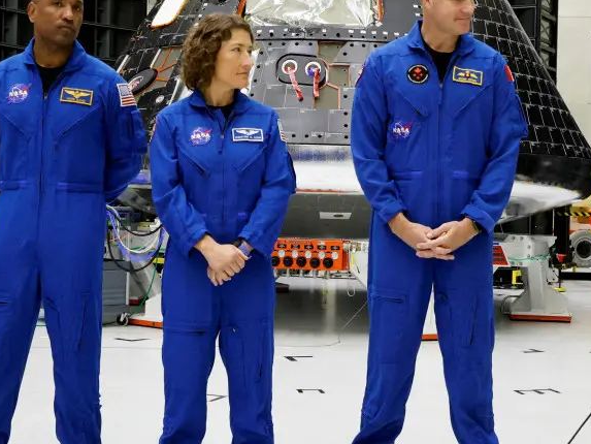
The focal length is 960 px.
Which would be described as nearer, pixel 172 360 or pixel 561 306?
pixel 172 360

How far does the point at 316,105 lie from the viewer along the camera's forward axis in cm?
586

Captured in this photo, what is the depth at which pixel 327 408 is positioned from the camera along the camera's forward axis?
188 inches

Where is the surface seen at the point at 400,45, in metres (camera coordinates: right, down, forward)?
(0.35, -0.59, 3.23)

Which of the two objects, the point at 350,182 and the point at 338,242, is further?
the point at 338,242

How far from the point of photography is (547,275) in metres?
8.91

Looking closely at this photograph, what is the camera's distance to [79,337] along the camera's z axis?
3031 millimetres

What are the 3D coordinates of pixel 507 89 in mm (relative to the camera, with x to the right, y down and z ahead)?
(703, -440, 3224)

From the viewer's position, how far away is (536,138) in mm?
6309

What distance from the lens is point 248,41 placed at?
119 inches

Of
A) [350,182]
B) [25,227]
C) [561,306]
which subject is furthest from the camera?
[561,306]

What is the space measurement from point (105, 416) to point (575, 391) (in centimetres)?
260

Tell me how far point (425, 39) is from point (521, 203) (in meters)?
3.63

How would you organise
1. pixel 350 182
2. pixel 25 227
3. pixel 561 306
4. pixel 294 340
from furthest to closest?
pixel 561 306 > pixel 294 340 > pixel 350 182 > pixel 25 227

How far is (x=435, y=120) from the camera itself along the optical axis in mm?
3141

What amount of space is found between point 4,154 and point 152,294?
493cm

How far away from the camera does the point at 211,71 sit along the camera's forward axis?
9.95ft

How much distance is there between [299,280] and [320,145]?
21.8 ft

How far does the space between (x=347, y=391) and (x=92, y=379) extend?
236cm

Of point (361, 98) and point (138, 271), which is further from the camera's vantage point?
point (138, 271)

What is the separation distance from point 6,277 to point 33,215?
211mm

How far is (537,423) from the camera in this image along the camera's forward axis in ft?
15.0

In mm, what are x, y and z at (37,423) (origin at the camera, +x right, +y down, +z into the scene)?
(-1166, 912, 4291)
